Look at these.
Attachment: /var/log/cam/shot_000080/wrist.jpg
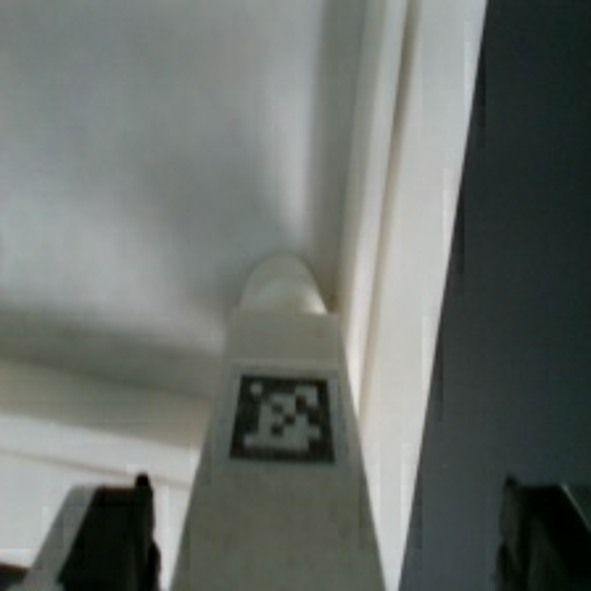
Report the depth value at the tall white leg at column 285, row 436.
Measured from the camera, the tall white leg at column 285, row 436 is 0.083 metres away.
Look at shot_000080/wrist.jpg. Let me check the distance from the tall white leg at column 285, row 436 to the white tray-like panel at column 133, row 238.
The tall white leg at column 285, row 436 and the white tray-like panel at column 133, row 238 are 0.088 metres apart.
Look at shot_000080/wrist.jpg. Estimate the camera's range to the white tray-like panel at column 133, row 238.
The camera's distance to the white tray-like panel at column 133, row 238 comes out to 0.146 metres.
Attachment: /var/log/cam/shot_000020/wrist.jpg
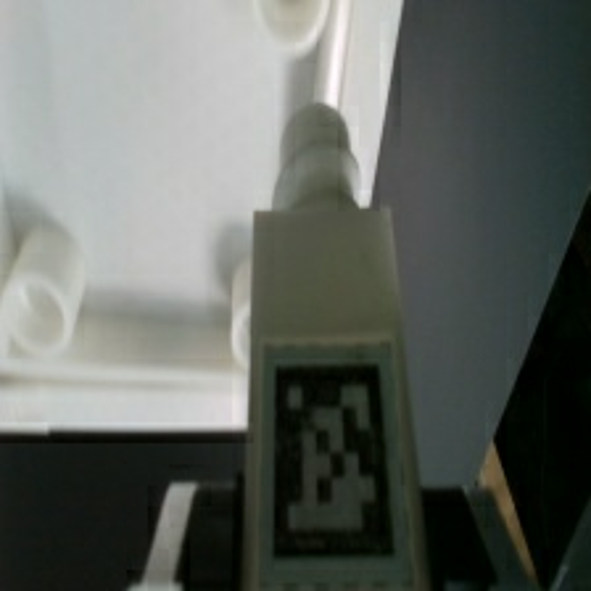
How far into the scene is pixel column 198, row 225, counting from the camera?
As far as I can tell, pixel column 198, row 225 is 0.236 metres from the camera.
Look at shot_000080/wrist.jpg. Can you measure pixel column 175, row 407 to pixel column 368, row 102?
From pixel column 175, row 407 to pixel column 368, row 102 it is 0.088 metres.
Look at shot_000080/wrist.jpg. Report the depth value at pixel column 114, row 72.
The camera is separated from pixel column 114, row 72 by 0.140 metres.
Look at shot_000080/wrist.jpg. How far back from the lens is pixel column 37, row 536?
The depth at pixel column 37, row 536 is 0.126 metres.
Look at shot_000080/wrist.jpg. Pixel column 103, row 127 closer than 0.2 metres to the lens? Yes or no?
Yes.
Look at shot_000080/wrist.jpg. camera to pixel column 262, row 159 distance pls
The picture puts pixel column 262, row 159 at a depth of 0.149 metres.
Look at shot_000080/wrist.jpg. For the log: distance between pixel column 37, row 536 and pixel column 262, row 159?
The vector from pixel column 37, row 536 to pixel column 262, row 159 has a length of 0.098 metres.
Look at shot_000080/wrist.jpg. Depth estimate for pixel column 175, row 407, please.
The picture puts pixel column 175, row 407 at a depth of 0.147 metres.
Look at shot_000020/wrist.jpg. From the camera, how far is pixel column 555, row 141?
Relative to the camera, pixel column 555, row 141 sits at a depth of 0.243 metres.
